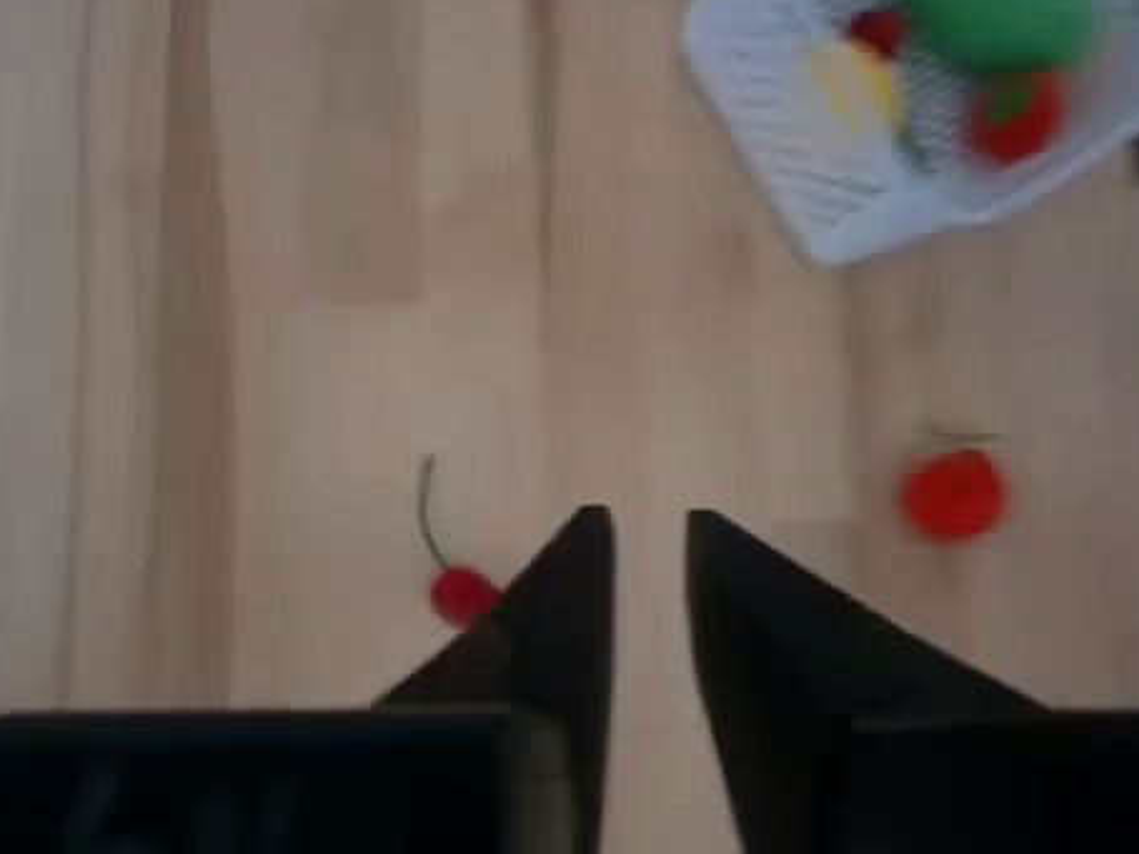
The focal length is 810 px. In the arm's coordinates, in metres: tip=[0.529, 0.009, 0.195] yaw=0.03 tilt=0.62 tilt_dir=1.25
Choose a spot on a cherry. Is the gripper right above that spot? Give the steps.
Cherry: at (459, 589)
Going straight down, the gripper lands at: (479, 581)
Error right in the image: about -0.008 m
Error up in the image: about -0.003 m
Image right, in the arm's axes = (cos(yaw), sin(yaw)) = (cos(0.03), sin(0.03)) = (1.000, 0.030)
Image up, in the arm's axes = (-sin(yaw), cos(yaw)) = (-0.030, 1.000)
Move = error right * image right + error up * image up = -0.008 * (1.000, 0.030) + (-0.003) * (-0.030, 1.000) = (-0.008, -0.003) m
Target = tip + move = (0.529, 0.009) + (-0.008, -0.003) = (0.521, 0.006) m
Length of the move = sqrt((-0.008)^2 + (-0.003)^2) = 0.009 m
Lined up (within 0.02 m)? 0.009 < 0.02, so yes
